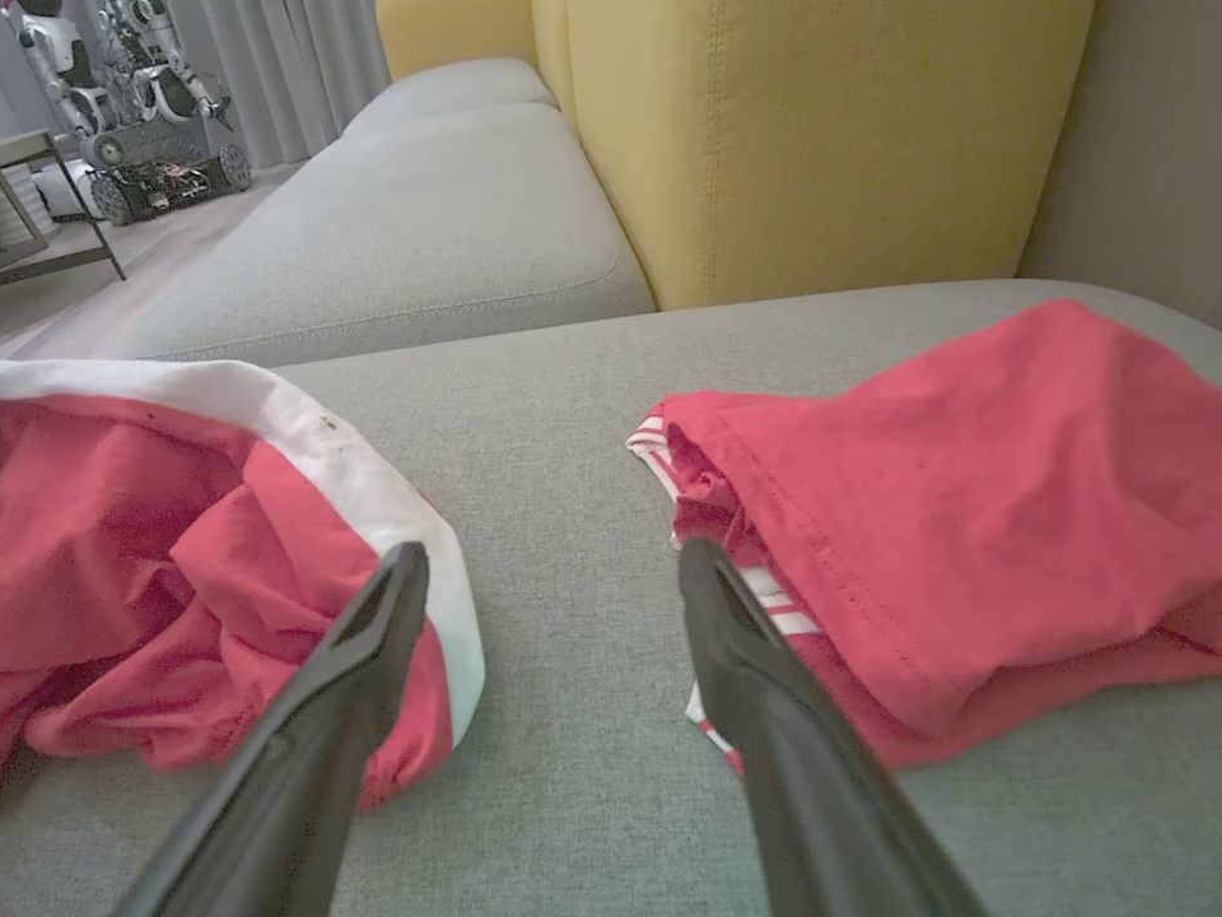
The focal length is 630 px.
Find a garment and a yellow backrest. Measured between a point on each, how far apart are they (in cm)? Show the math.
Garment: at (110, 559), depth ≈ 19.3 cm
Yellow backrest: at (811, 129), depth ≈ 46.5 cm
Difference in the image plane ≈ 45.2 cm
Depth difference = 46.5 − 19.3 = 27.2 cm
Distance = √(difference in the image plane² + depth difference²) = √(45.2² + 27.2²) = 52.8 cm
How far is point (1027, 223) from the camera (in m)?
0.524
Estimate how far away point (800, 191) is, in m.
0.494
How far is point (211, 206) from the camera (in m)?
2.817
